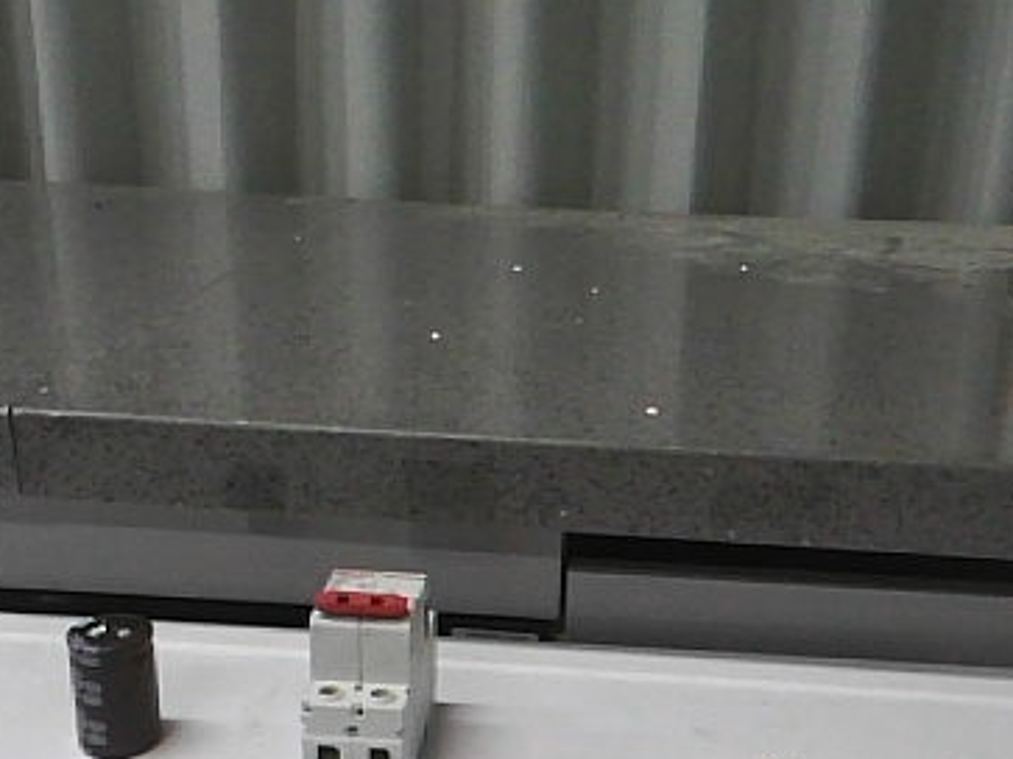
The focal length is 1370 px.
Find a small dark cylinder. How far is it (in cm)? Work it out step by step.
Position in the image: (107, 648)
Edges: (107, 618), (123, 757)
Size in the image = √((123 - 107)² + (757 - 618)²) = 140 px
Actual size ≈ 5.1 cm
Distance = focal length × actual size / size in the image = 1370 × 5.1 / 140 = 49.9 cm
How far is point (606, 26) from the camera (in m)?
1.022
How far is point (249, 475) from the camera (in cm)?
56.7
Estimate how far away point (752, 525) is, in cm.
55.5
